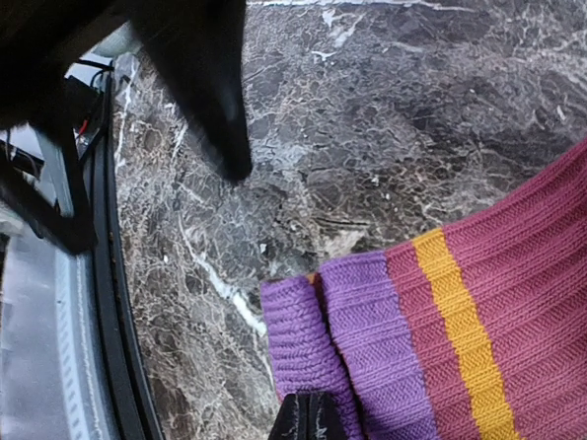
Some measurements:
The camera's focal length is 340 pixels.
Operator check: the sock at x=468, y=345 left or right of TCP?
Hmm, right.
